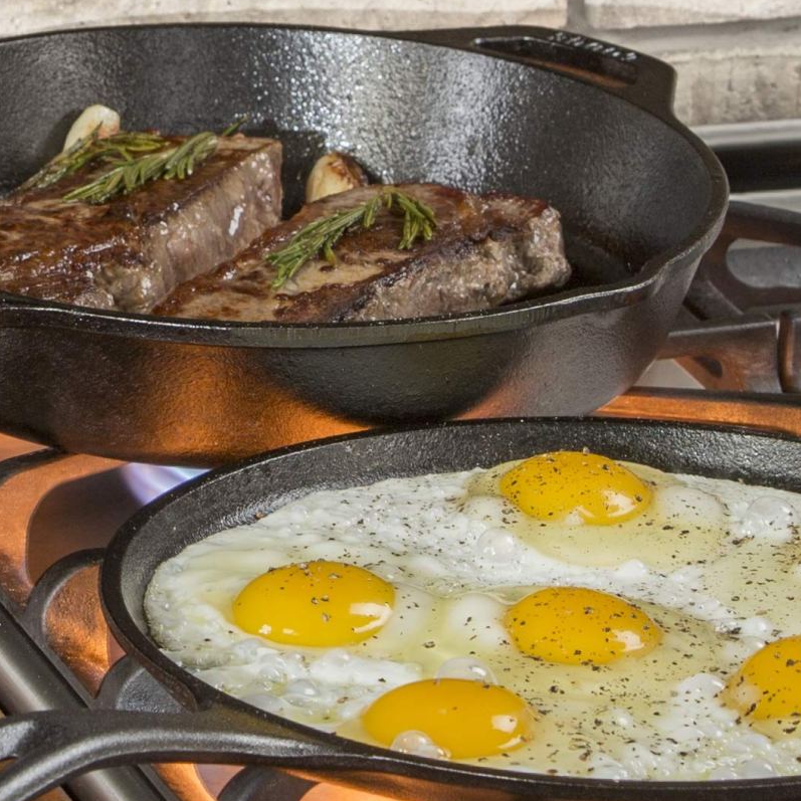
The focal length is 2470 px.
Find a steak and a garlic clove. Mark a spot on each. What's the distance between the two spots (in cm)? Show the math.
Steak: at (390, 273), depth: about 76.4 cm
Garlic clove: at (333, 176), depth: about 86.9 cm
Gap in the image plane: about 5.0 cm
Depth gap = 86.9 - 76.4 = 10.5 cm
Total distance = sqrt(gap in the image plane^2 + depth gap^2) = sqrt(5.0^2 + 10.5^2) = 11.6 cm
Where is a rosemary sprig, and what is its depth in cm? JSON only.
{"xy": [128, 162], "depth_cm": 82.6}
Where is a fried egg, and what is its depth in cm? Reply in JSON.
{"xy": [599, 510], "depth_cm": 67.7}
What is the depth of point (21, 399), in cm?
69.3
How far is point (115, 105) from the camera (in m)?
0.893
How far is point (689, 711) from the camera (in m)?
0.603
